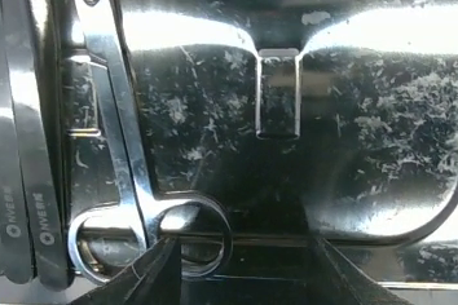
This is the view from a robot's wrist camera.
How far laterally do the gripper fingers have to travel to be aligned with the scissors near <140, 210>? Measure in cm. left by 3.2 cm
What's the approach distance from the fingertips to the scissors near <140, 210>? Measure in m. 0.016 m
